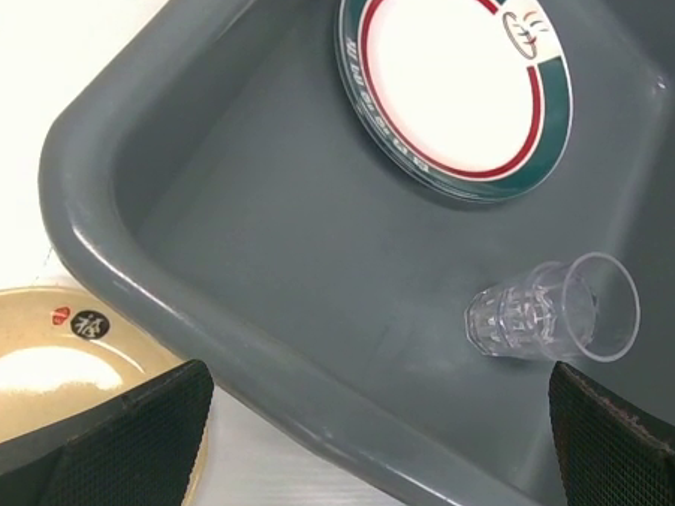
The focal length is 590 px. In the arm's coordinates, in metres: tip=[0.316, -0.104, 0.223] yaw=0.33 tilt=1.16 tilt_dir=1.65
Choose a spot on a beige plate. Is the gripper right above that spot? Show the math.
Beige plate: at (18, 360)
Where the gripper would land: (290, 387)
Gap right in the picture ≈ -0.089 m
Gap up in the picture ≈ 0.017 m
Picture right, in the arm's axes = (cos(yaw), sin(yaw)) = (cos(0.33), sin(0.33)) = (0.946, 0.324)
Picture up, in the arm's axes = (-sin(yaw), cos(yaw)) = (-0.324, 0.946)
Move = gap right · picture right + gap up · picture up = -0.089 · (0.946, 0.324) + 0.017 · (-0.324, 0.946) = (-0.090, -0.013) m
Target = tip + move = (0.316, -0.104) + (-0.090, -0.013) = (0.226, -0.117) m
Distance to move = √((-0.090)² + (-0.013)²) = 0.091 m
Lined up (within 0.02 m)? 0.091 ≥ 0.02, so no
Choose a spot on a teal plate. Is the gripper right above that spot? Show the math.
Teal plate: at (451, 57)
Where the gripper would land: (290, 387)
Gap right in the picture ≈ 0.156 m
Gap up in the picture ≈ 0.259 m
Picture right, in the arm's axes = (cos(yaw), sin(yaw)) = (cos(0.33), sin(0.33)) = (0.946, 0.324)
Picture up, in the arm's axes = (-sin(yaw), cos(yaw)) = (-0.324, 0.946)
Move = gap right · picture right + gap up · picture up = 0.156 · (0.946, 0.324) + 0.259 · (-0.324, 0.946) = (0.064, 0.296) m
Target = tip + move = (0.316, -0.104) + (0.064, 0.296) = (0.380, 0.192) m
Distance to move = √(0.064² + 0.296²) = 0.303 m
Lined up (within 0.02 m)? 0.303 ≥ 0.02, so no
